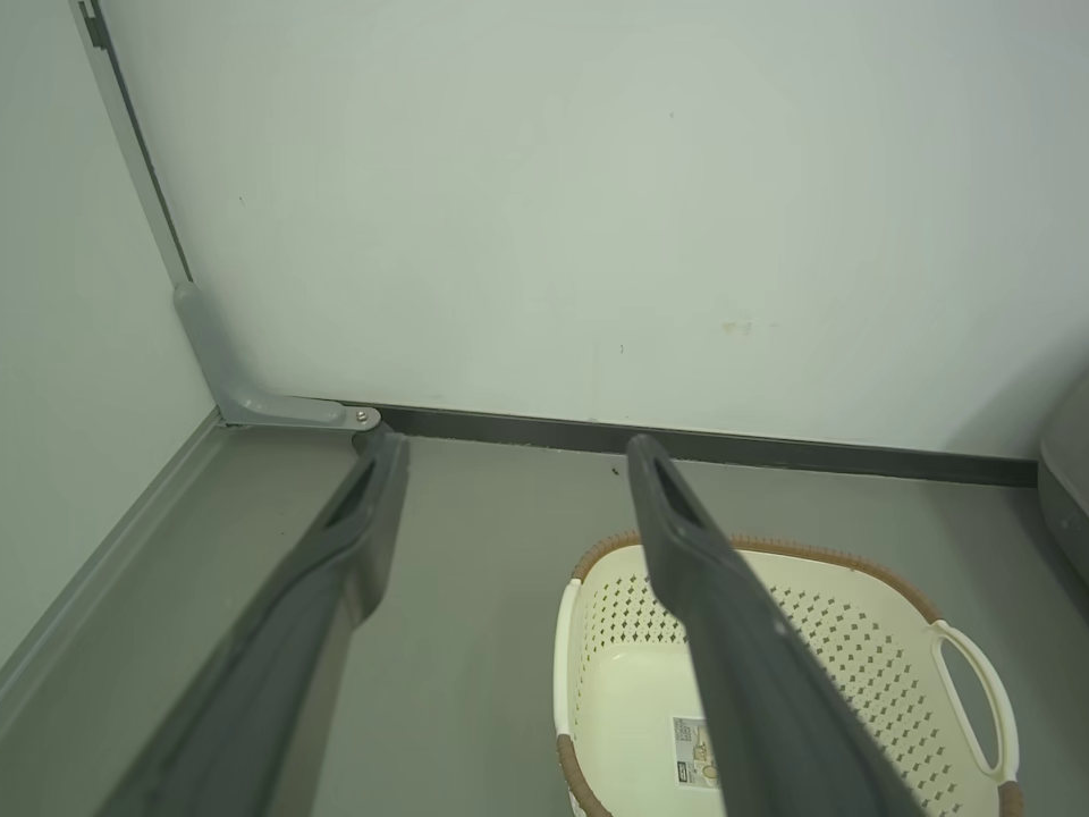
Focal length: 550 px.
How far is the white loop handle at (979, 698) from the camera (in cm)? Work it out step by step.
Actual size ≈ 10.3 cm
Edge pixels: (948, 624), (1012, 778)
Apparent size = sqrt((1012 - 948)^2 + (778 - 624)^2) = 167 px
Depth = focal length * actual size / apparent size = 550 * 10.3 / 167 = 33.9 cm
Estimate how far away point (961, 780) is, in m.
0.36
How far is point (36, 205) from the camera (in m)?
0.44
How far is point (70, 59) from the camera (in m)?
0.45
